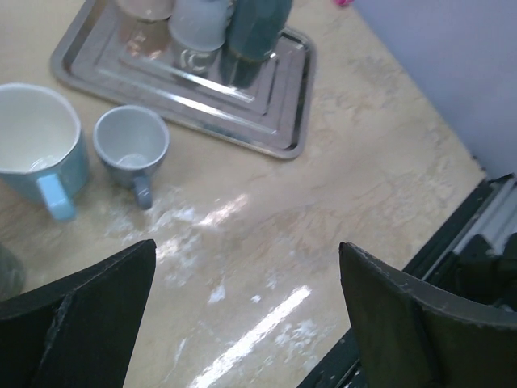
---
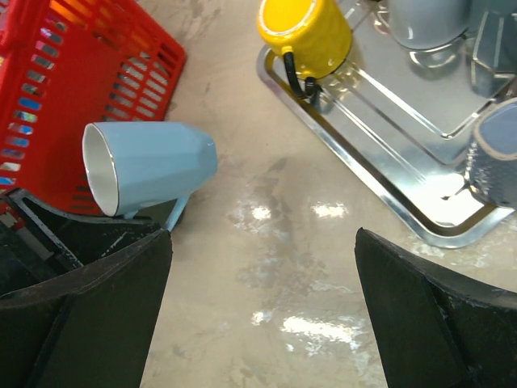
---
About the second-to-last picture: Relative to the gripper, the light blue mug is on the left.
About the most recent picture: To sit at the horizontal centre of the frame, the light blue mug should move right.
